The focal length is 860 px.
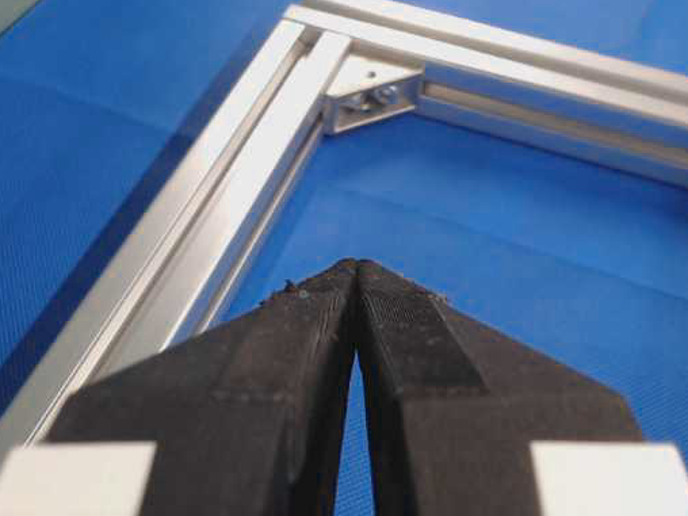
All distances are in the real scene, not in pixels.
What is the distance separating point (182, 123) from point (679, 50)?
0.228 m

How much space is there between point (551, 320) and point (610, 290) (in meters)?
0.027

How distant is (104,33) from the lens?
1.237 feet

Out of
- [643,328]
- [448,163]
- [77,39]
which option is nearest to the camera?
[643,328]

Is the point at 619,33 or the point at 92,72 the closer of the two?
the point at 92,72

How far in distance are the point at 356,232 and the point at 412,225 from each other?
0.068ft

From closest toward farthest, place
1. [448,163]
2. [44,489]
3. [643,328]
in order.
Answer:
[44,489]
[643,328]
[448,163]

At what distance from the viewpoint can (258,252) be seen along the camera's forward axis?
300 mm

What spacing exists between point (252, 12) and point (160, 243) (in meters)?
0.167

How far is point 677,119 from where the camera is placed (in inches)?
12.30

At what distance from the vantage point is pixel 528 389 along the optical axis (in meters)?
0.078

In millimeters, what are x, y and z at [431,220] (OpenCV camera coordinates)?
(32, -14, 315)

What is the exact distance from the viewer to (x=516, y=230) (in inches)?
12.37

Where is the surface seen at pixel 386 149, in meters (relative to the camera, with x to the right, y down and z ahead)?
(0.017, -0.043, 0.338)

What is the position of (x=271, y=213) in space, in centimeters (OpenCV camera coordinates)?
(-2.6, -1.6, 30.4)

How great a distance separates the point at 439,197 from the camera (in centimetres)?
32.3

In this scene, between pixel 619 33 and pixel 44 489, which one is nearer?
pixel 44 489

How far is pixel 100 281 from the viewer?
25.3 centimetres

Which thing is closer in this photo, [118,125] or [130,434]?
[130,434]

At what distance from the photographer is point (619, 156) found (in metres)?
0.331

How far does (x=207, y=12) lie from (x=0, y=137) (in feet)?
0.371

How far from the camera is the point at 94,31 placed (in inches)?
14.86

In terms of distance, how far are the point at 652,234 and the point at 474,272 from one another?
0.234 feet
